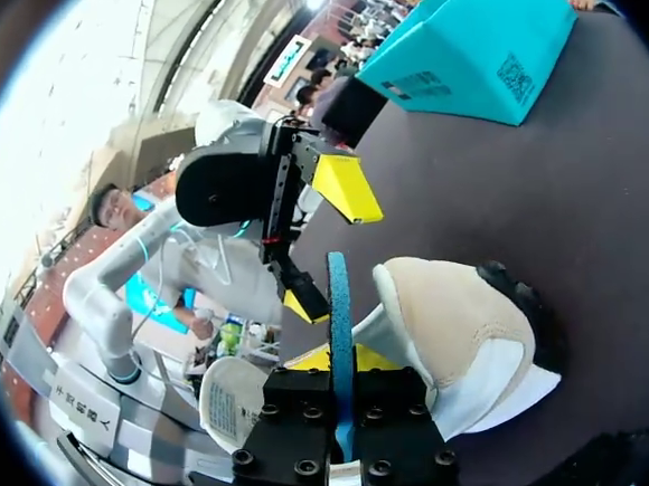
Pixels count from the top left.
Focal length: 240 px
Question: I need to know if pixel [312, 268] is closer than 40 centimeters to the camera. (yes/no)
Answer: no

Question: Find out if pixel [396, 216] is farther than 20 centimeters from the camera
(yes/no)
Answer: yes

Question: How far is pixel [160, 182] from where the picture was taken? Use cm. A rough figure will do.
Answer: roughly 411 centimeters

Question: Which one is deeper in the image, pixel [431, 70] or pixel [426, 439]?
Answer: pixel [431, 70]

